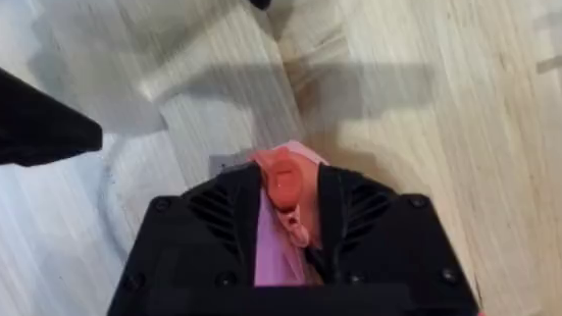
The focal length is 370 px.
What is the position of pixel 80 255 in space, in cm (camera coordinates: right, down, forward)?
(-14.4, 7.0, 27.2)

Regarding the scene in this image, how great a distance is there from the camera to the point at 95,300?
0.916 ft

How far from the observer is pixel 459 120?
0.858 feet

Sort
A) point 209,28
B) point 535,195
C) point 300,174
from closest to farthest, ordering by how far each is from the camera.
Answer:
point 300,174
point 209,28
point 535,195

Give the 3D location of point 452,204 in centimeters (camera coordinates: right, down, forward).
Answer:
(12.6, 3.4, 27.3)

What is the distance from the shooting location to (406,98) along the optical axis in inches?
10.13

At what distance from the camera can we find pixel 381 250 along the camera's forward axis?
0.133 m

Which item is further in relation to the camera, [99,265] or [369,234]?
[99,265]

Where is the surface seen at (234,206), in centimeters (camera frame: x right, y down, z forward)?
(-2.1, 2.2, 16.8)

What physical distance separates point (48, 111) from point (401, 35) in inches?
8.29

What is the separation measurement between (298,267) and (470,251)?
0.540ft

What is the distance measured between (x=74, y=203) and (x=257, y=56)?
16.4cm

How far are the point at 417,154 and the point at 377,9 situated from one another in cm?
10.4

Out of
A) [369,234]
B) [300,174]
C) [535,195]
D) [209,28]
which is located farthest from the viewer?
[535,195]

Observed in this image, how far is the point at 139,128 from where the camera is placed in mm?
256

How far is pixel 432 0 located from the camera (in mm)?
245

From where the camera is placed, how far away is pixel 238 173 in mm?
185

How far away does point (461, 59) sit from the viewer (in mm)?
253

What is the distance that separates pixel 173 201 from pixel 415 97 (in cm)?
17.9

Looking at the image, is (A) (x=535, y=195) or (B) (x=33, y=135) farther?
(A) (x=535, y=195)

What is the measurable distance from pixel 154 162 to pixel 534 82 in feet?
0.893

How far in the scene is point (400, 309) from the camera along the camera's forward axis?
102mm

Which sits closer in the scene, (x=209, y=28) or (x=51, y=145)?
(x=51, y=145)
